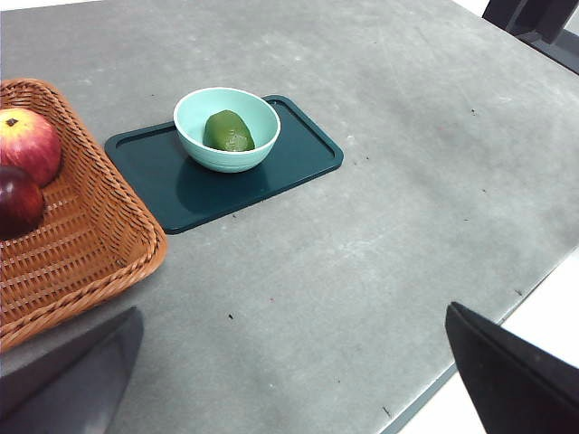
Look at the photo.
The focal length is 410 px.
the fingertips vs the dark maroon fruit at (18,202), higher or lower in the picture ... lower
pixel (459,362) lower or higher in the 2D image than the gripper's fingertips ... lower
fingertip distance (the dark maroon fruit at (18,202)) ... 33.8 cm
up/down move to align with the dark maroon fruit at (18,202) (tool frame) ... down: 4.1 cm
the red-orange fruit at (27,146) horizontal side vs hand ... left
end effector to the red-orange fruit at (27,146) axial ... 27.5 cm
